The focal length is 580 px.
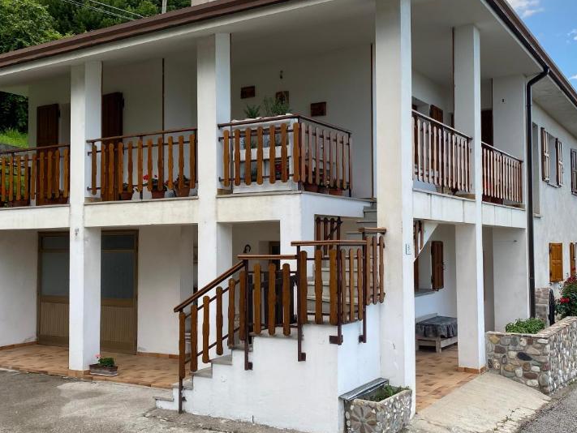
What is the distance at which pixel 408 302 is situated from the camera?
22.0ft

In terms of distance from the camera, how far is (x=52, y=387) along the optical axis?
900 centimetres

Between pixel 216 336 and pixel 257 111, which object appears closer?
pixel 216 336

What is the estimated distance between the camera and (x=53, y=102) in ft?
41.2

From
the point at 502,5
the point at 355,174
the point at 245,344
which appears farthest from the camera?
the point at 355,174

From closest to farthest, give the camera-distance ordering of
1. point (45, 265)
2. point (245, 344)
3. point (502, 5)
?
point (245, 344) < point (502, 5) < point (45, 265)

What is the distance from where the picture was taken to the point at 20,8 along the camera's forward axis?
26537mm

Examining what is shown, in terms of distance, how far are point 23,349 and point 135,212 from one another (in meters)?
4.95

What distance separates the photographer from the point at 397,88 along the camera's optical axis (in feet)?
22.3

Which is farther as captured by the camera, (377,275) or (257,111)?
(257,111)

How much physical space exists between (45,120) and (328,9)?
25.2 feet

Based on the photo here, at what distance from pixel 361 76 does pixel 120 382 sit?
617 centimetres

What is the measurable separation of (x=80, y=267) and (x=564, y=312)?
366 inches

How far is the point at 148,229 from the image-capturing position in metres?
11.2

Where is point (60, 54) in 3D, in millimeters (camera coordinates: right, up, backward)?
(-3538, 2524, -9490)

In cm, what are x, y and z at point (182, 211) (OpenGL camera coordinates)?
(-151, 7, -851)

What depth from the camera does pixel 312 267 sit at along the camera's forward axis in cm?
767

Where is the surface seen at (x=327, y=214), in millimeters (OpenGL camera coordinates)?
(533, 27, -7891)

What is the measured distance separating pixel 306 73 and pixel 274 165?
3.22 meters

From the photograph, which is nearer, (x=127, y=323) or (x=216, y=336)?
(x=216, y=336)

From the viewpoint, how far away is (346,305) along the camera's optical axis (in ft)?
20.6

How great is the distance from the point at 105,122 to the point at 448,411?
8.44 metres

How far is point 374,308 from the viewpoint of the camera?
664 cm
